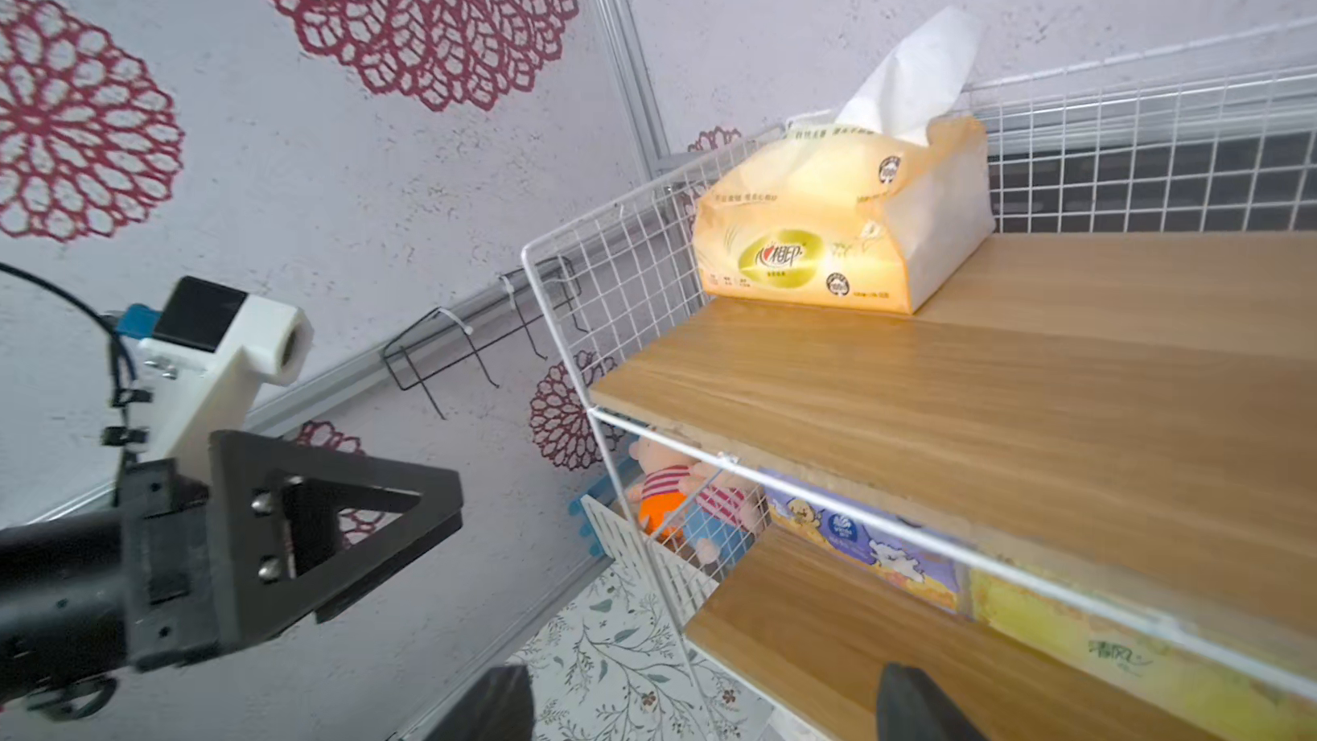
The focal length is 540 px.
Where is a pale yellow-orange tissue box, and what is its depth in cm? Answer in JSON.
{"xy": [845, 220], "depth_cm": 24.0}
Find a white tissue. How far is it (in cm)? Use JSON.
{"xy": [910, 89], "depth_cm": 25.5}
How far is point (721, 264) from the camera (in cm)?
28.8
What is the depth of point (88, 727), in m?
0.511
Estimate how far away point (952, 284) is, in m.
0.249
